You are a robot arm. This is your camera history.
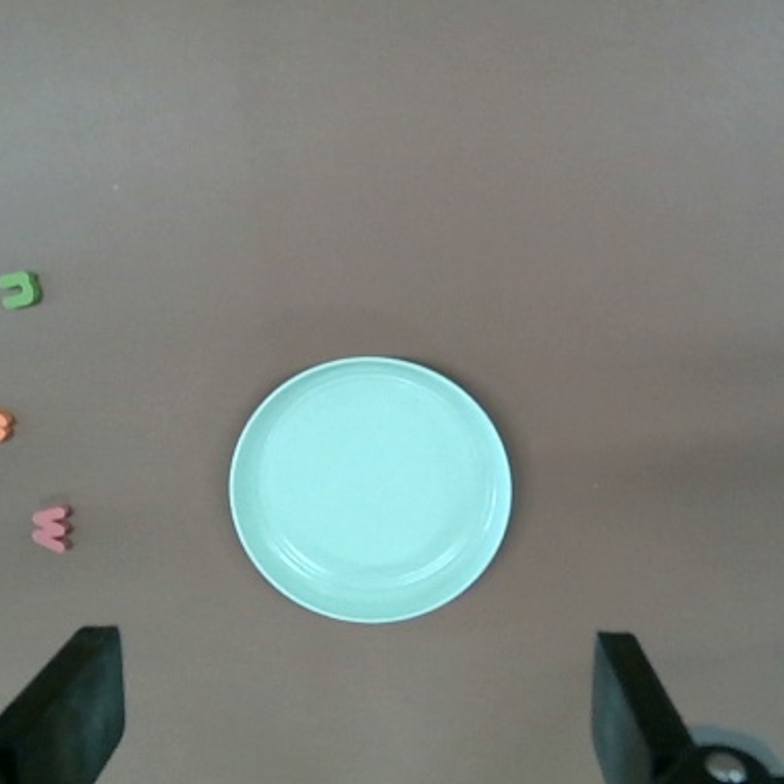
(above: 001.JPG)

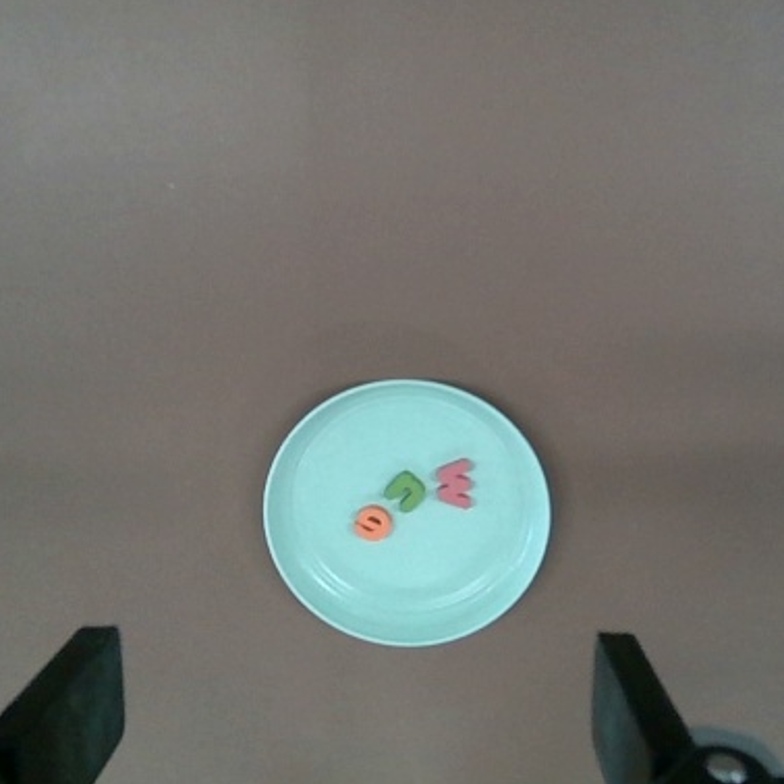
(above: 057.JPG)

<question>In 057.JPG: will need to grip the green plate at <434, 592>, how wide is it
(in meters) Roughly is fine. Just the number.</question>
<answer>0.20</answer>
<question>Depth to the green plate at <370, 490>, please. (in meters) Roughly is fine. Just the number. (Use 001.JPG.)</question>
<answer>0.58</answer>
